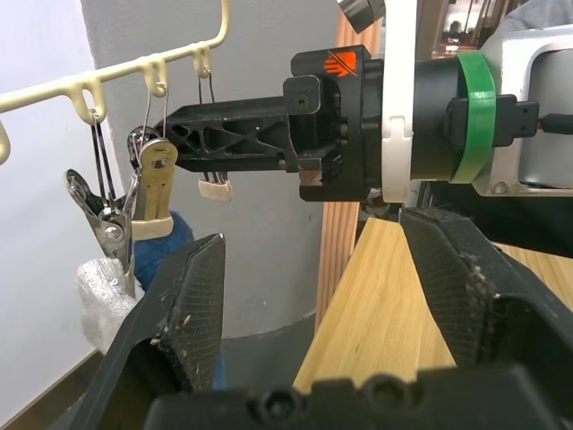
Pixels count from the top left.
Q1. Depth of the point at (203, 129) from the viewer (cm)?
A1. Looks like 13.9cm.

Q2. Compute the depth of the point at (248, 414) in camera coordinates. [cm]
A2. I'd estimate 5.4cm.

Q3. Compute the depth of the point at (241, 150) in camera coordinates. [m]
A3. Looks like 0.141m.

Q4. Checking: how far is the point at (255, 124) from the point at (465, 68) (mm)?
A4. Just about 76mm.

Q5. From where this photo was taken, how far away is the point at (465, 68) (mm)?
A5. It's about 121mm away.

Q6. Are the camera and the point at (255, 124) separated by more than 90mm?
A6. yes

